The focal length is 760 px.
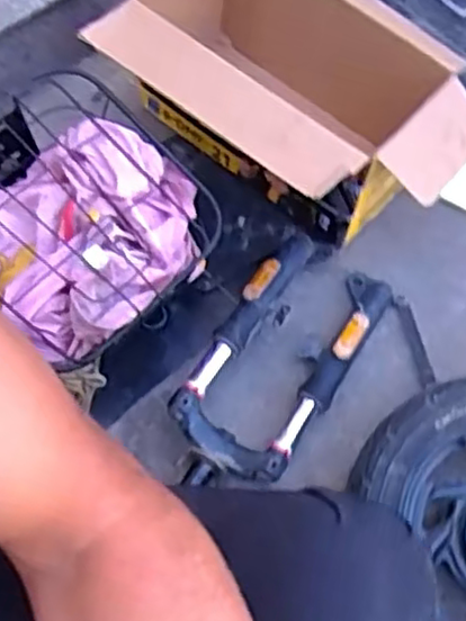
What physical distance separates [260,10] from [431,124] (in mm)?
394

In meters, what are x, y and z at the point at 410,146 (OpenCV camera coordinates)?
(0.215, -0.199, 0.918)

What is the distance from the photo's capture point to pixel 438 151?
93.2 cm

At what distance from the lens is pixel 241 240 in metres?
1.107

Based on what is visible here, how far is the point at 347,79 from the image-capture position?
1178 millimetres

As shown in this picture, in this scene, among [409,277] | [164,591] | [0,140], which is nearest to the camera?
[164,591]

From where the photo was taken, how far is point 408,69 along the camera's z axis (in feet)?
3.472

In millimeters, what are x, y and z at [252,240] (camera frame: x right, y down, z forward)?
(29, -102, 1109)

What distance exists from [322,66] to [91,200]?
0.488m

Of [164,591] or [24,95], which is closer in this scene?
[164,591]

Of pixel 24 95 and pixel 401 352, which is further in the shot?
pixel 401 352

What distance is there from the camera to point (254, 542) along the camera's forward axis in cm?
45.8

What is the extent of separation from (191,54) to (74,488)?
0.716 meters

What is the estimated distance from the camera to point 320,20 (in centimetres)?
110.5

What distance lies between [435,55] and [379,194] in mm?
195

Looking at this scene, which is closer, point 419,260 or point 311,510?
point 311,510

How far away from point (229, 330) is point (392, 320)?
9.53 inches

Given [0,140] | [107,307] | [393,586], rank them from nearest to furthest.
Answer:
[393,586] → [107,307] → [0,140]

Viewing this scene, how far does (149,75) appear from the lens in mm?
944

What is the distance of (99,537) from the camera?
36.9 centimetres

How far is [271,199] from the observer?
3.642ft

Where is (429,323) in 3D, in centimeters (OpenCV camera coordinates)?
(28.5, 1.9, 108.9)

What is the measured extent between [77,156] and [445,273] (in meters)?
0.536
